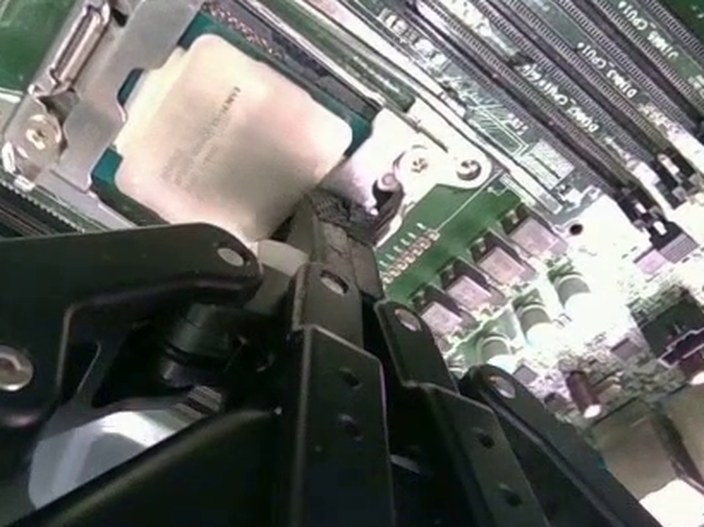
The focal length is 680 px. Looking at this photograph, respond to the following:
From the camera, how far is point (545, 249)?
166 mm

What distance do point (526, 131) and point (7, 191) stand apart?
121 mm

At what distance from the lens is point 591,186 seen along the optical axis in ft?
0.539

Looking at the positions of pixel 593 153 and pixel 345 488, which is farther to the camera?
pixel 593 153

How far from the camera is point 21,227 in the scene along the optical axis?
0.159 meters

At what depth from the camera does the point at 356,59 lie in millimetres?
141

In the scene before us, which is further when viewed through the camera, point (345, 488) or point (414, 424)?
point (414, 424)

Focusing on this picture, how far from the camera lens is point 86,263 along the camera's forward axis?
87 millimetres

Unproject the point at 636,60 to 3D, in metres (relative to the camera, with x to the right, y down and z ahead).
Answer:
(0.058, -0.041, 0.146)

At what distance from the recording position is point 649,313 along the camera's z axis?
7.36 inches

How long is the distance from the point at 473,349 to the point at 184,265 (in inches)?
4.45

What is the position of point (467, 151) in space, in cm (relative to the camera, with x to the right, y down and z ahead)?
(2.6, -2.5, 15.6)

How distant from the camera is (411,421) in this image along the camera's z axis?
0.101 m

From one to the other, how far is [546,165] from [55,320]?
0.119 meters

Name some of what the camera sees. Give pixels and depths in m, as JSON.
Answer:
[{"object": "cpu cover", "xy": [105, 36], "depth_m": 0.133}]

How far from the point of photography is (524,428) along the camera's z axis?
0.358 ft

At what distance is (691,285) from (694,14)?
0.076 metres
